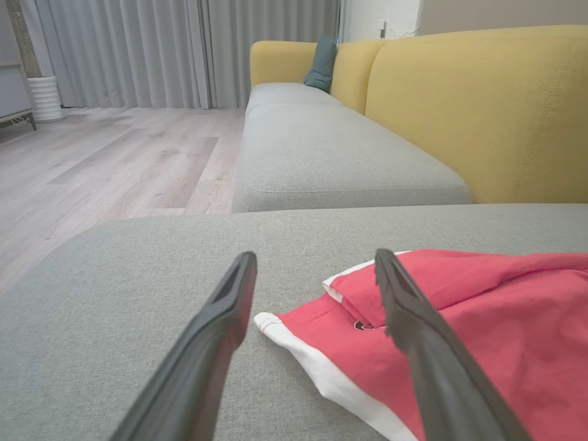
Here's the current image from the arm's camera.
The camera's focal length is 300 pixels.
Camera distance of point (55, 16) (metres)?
3.04
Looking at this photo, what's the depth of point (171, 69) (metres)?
3.36
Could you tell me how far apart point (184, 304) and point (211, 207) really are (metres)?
1.06
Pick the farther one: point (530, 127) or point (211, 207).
point (211, 207)
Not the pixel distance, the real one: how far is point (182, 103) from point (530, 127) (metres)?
3.61
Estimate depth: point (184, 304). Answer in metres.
0.28
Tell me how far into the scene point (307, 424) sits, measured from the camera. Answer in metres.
0.19
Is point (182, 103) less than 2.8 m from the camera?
Nope
